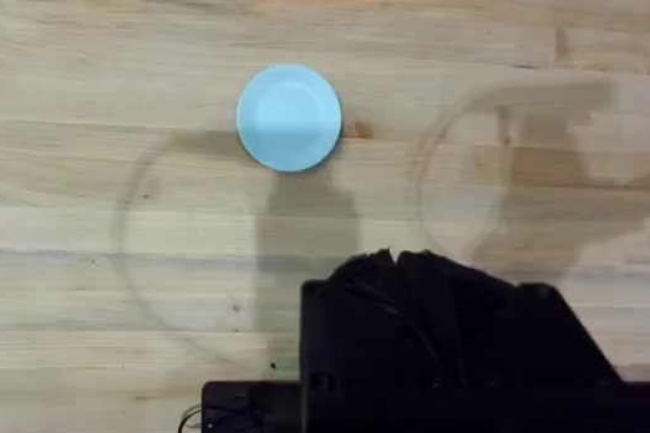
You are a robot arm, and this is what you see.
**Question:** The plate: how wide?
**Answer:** 11.3 centimetres.

